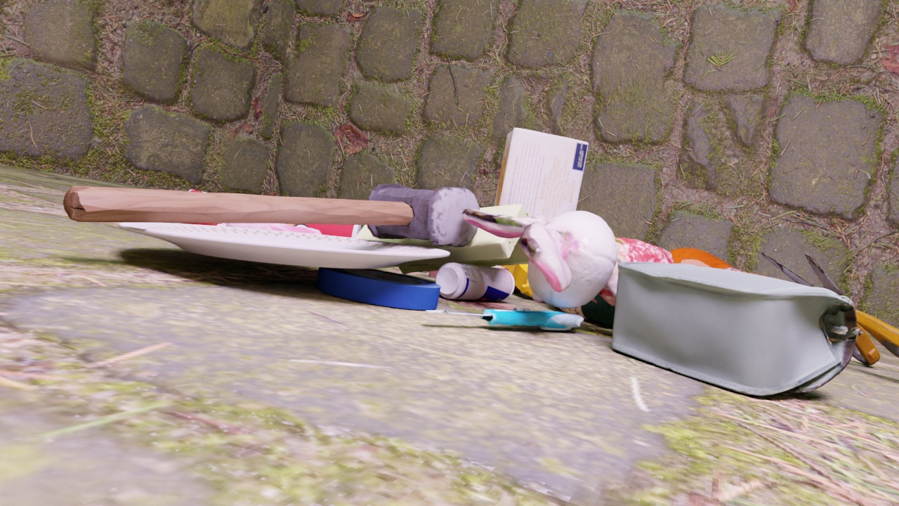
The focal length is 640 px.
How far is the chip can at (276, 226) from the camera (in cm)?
81.3
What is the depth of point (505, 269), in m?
0.78
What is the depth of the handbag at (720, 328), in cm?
42.2
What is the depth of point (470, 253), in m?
0.62
